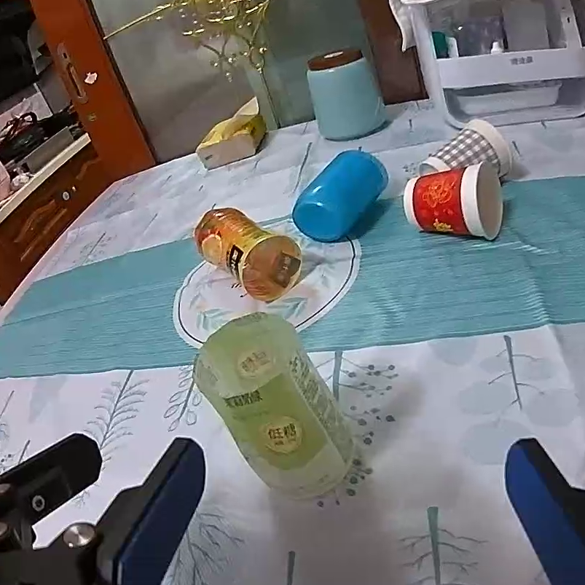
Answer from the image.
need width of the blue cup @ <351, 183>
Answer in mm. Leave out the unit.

62

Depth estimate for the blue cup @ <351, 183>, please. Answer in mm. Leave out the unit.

437

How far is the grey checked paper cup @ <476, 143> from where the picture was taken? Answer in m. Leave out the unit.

0.42

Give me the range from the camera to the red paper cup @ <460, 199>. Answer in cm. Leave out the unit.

36

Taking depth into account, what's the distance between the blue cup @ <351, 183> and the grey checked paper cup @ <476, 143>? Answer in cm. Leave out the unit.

14

